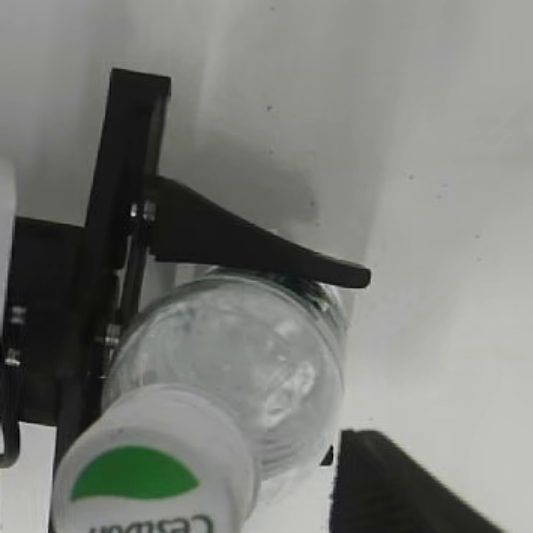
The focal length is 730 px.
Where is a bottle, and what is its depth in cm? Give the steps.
Location: (225, 383)
Opposite edges: (105, 383), (299, 480)
Span in the image = √((299 − 105)² + (480 − 383)²) = 217 px
Real span ≈ 5.0 cm
Distance from the camera = focal length × real span ÷ span in the image = 730 × 5.0 ÷ 217 = 16.8 cm
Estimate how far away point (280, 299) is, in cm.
17.7
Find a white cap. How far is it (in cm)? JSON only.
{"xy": [156, 487], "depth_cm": 10.8}
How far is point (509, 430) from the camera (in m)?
0.269
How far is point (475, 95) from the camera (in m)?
0.252
